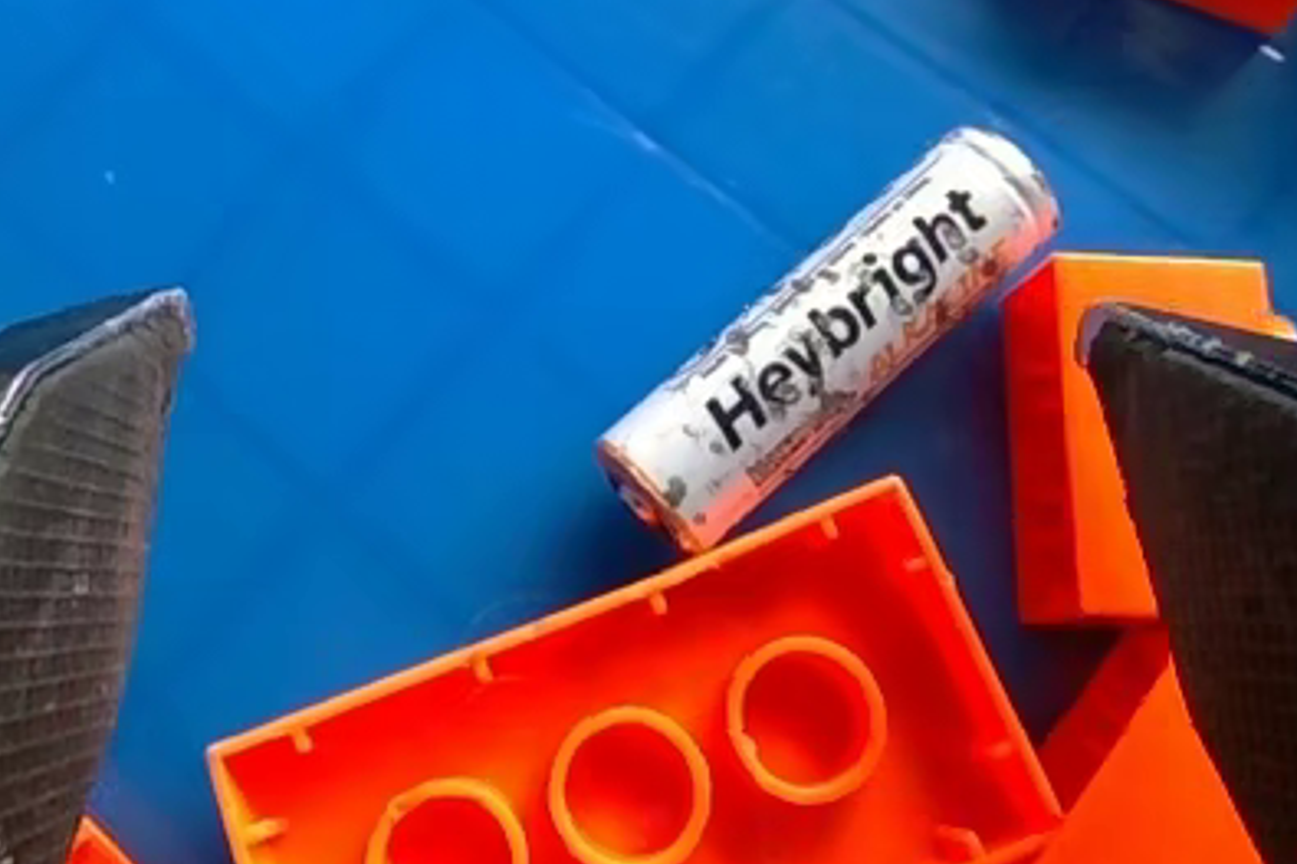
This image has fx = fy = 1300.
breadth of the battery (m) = 0.014
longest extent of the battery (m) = 0.051
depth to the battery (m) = 0.117
